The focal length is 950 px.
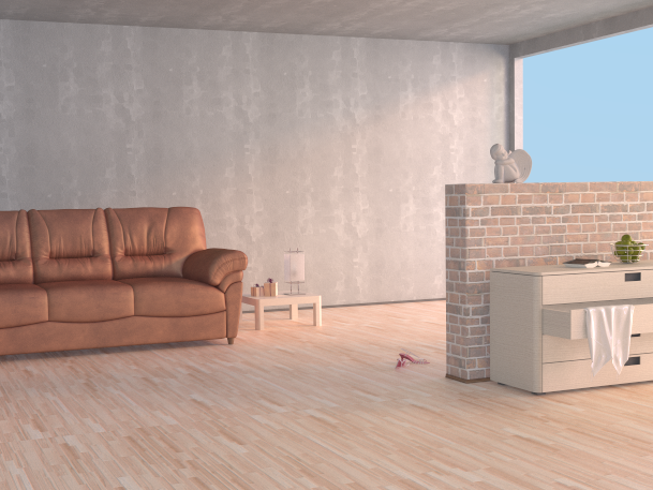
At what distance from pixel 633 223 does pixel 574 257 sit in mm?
449

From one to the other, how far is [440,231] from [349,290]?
1.11 m

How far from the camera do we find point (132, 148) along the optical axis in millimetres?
7950

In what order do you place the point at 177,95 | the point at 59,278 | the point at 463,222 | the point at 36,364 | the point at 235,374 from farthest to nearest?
the point at 177,95
the point at 59,278
the point at 36,364
the point at 235,374
the point at 463,222

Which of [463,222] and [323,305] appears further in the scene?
[323,305]

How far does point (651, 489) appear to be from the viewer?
3209 mm

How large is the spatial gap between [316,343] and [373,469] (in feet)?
10.2

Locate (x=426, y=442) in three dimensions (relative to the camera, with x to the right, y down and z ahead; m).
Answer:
(0.40, 0.80, 3.85)

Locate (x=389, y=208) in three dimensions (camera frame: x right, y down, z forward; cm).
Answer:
(59, -34, 900)

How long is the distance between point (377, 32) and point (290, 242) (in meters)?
2.03

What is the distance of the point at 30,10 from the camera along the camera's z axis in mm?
7163

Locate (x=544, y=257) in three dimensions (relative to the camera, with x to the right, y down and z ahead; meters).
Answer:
(1.19, 0.07, 5.26)

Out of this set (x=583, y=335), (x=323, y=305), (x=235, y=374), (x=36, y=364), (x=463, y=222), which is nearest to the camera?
(x=583, y=335)

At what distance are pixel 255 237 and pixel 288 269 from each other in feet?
3.15

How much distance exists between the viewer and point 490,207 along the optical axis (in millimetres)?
5099

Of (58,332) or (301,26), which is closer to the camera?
(58,332)

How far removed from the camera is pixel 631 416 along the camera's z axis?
4.27 metres

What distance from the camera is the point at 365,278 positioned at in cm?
892

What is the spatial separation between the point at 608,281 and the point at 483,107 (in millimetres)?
4768

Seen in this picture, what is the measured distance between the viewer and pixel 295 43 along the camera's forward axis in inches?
336

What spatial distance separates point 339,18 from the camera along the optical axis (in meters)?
7.87

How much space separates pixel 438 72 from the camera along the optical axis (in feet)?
30.1

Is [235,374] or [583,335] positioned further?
[235,374]
